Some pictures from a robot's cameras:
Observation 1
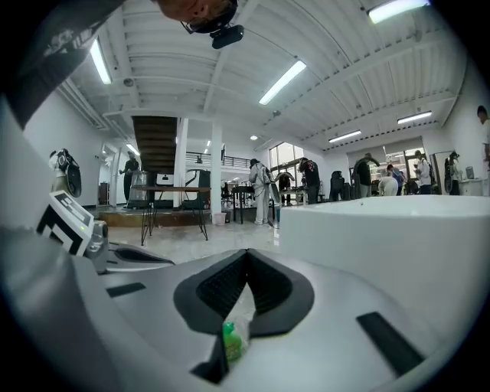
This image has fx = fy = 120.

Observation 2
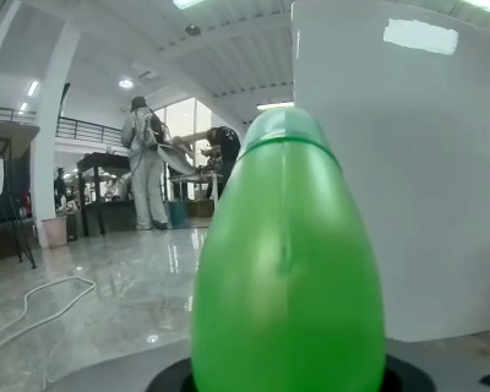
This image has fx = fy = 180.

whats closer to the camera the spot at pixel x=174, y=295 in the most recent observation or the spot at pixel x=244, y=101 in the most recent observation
The spot at pixel x=174, y=295 in the most recent observation
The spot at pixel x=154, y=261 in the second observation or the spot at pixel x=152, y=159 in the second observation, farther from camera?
The spot at pixel x=152, y=159 in the second observation
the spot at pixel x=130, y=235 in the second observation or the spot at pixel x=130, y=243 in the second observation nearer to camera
The spot at pixel x=130, y=243 in the second observation
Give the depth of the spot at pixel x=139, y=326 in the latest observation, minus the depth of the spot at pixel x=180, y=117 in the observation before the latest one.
-216 centimeters
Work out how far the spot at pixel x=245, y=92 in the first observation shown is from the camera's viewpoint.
About 210 centimeters
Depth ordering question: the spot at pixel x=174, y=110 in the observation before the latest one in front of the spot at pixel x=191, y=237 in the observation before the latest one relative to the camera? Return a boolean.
False
